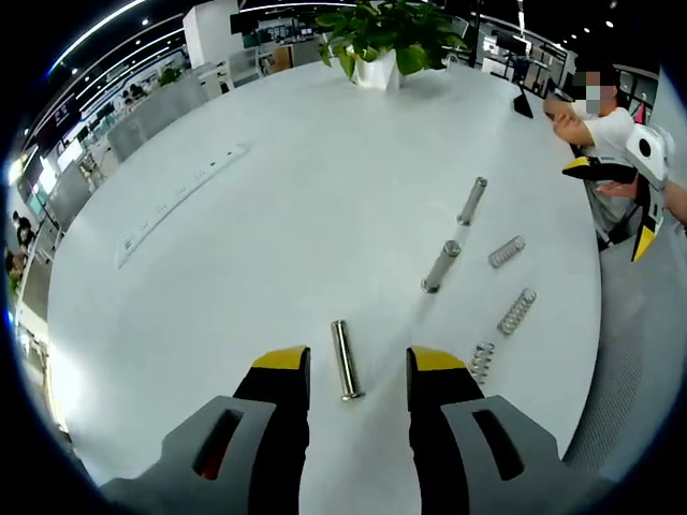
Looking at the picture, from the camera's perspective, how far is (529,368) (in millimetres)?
136

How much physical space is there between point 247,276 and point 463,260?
20.8 cm

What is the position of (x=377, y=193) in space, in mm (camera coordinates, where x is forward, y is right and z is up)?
(253, 28, 66)

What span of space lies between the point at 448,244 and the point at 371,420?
136 millimetres

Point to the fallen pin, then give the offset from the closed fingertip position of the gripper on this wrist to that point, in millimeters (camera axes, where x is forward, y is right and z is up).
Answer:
(344, 359), offset (37, -10, -21)

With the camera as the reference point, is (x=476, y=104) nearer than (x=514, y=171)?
No

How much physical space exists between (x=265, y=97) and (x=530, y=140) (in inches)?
28.72

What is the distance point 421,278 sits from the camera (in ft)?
0.633

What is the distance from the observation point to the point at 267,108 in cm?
44.7

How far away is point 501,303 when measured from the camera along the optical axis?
0.571 ft

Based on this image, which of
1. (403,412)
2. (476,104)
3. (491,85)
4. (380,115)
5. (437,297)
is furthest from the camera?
(491,85)

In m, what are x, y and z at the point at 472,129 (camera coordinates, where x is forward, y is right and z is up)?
(0.366, 0.245, 0.249)

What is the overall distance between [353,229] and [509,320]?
17.4 cm

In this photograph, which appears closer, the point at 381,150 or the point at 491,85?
the point at 381,150

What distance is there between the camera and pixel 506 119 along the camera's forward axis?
0.433m

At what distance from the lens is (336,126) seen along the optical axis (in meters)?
0.358

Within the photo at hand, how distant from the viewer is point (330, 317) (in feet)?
0.579

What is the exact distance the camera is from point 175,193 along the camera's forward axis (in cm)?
28.3
